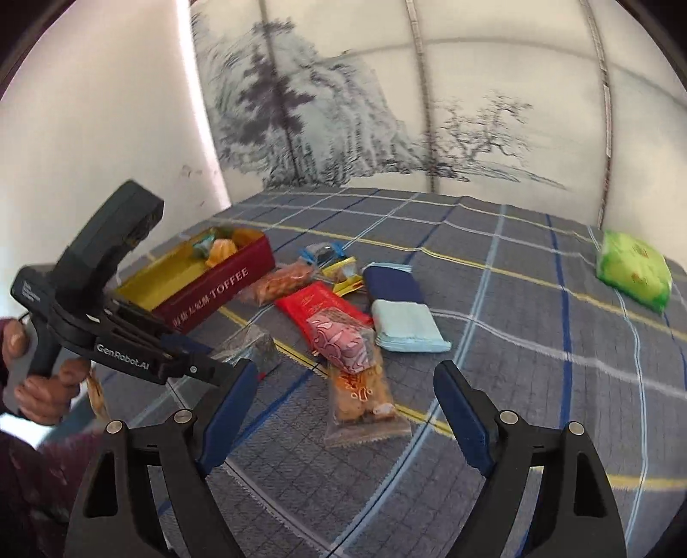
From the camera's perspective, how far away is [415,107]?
57.4 cm

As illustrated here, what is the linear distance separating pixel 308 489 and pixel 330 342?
10.2 cm

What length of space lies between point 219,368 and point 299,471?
0.312 ft

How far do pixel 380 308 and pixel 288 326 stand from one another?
0.324 ft

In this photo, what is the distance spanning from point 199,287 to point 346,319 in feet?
0.651

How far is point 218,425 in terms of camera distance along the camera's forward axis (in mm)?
68

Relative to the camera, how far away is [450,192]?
663 millimetres

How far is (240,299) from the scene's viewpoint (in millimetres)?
322

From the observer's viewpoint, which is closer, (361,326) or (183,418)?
(183,418)

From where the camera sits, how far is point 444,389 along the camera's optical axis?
0.306 feet

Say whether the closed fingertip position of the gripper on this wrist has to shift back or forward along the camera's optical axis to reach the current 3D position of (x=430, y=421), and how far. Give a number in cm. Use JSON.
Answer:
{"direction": "forward", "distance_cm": 3.2}

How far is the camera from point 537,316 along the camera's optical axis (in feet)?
0.715

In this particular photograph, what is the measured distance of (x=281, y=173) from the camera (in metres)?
0.938

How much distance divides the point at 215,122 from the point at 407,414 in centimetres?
130.7

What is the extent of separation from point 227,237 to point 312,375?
1.094ft

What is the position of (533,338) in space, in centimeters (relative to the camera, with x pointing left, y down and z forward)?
(-17.5, 4.4, 19.7)

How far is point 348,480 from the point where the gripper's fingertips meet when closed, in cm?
8.2

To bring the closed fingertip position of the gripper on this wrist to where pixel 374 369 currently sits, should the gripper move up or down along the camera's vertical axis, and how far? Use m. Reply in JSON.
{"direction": "down", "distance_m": 0.020}

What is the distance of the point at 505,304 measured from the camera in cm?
24.1

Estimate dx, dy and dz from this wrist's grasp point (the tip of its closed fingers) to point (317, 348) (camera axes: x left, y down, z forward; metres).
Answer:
(0.022, 0.006, 0.066)

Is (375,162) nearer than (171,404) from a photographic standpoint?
No

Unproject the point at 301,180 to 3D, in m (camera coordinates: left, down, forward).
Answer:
(0.161, -0.410, 0.915)

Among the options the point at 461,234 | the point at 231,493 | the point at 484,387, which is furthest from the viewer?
the point at 461,234

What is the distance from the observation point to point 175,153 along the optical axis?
94.8cm

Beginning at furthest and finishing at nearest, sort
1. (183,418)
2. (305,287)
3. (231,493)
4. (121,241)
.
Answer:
(305,287)
(231,493)
(121,241)
(183,418)

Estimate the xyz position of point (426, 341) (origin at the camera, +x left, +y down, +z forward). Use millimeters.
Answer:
(-66, 41, 205)

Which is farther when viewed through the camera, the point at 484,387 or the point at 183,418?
the point at 484,387
